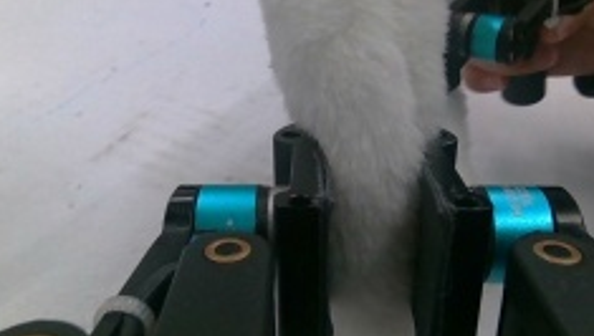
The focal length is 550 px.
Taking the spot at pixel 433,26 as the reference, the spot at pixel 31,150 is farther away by 134 millimetres.
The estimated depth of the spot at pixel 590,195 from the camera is 312 millimetres.
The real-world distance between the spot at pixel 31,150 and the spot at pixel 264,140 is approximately 109 millimetres.
